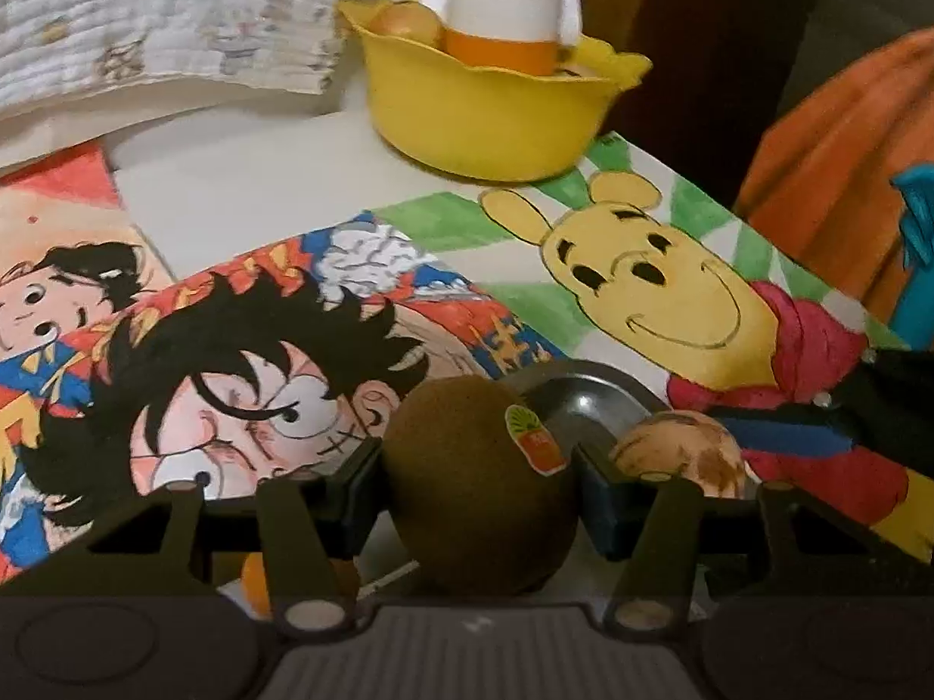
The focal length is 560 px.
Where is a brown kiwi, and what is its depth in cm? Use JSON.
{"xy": [488, 527], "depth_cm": 12.1}
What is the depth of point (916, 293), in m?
0.495
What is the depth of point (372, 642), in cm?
5.4
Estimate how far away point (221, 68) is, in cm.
31.5
